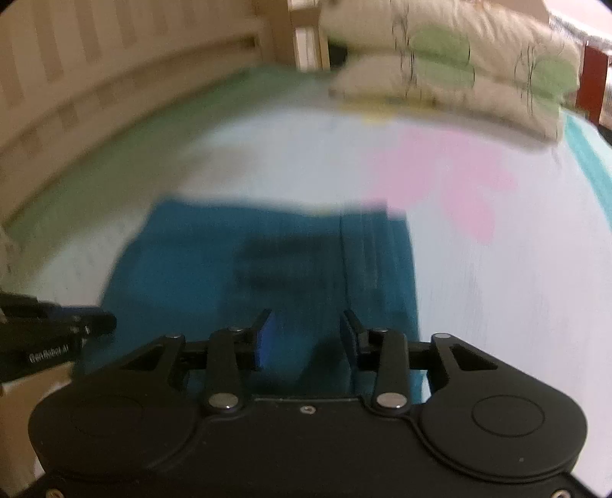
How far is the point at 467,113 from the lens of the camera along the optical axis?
470 millimetres

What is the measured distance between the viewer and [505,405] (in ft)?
0.158

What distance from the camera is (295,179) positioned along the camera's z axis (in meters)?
0.319

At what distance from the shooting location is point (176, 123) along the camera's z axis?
0.638 metres

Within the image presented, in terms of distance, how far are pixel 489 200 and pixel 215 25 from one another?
932 millimetres

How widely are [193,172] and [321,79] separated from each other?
0.637 m

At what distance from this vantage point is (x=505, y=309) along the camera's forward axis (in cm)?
16.9

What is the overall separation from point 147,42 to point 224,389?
2.956 ft

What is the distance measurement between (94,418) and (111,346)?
163 mm

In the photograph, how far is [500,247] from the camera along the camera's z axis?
20.5 cm

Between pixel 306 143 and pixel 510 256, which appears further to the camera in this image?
pixel 306 143

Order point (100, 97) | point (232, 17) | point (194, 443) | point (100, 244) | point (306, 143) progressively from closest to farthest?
point (194, 443)
point (100, 244)
point (306, 143)
point (100, 97)
point (232, 17)

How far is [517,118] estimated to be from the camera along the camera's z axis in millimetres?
400

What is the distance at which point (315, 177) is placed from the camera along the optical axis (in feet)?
1.037

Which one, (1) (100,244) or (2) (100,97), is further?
(2) (100,97)

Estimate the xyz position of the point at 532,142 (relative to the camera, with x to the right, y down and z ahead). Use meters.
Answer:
(0.392, -0.203, 0.366)

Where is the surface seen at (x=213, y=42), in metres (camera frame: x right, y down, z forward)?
(-0.311, -0.682, 0.686)

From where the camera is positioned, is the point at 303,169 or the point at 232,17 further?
the point at 232,17

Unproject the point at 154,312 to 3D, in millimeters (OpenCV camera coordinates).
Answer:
(-112, 40, 180)

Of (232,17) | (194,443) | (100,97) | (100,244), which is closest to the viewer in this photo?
(194,443)

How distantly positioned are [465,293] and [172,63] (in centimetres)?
90.4

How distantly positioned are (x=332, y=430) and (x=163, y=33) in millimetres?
948

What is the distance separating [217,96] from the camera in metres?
0.745
